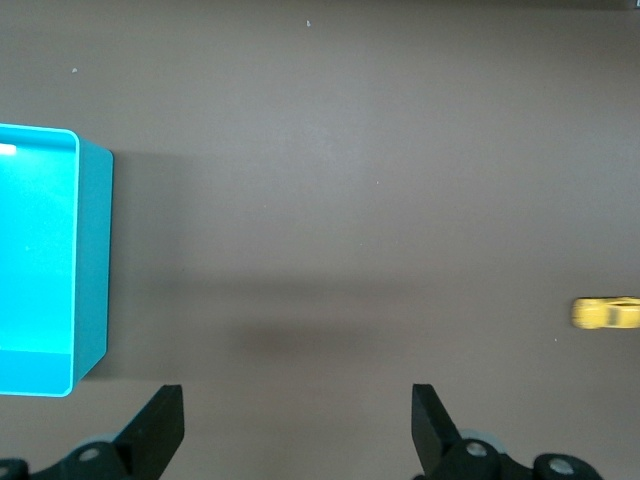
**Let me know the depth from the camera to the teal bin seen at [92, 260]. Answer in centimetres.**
49.6 cm

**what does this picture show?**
a grey surface seen from above, with a bright blue bin on the left, a little yellow toy car on the right and two black gripper fingers at the bottom.

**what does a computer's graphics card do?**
it processes and renders the images that get shown on the screen.

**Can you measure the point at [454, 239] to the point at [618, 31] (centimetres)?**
37.7 cm

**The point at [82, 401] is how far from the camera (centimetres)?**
57.6 cm

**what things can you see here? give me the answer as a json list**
["blue plastic bin", "yellow toy car", "black gripper fingers", "grey surface"]

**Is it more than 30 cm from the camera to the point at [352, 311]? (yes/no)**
yes

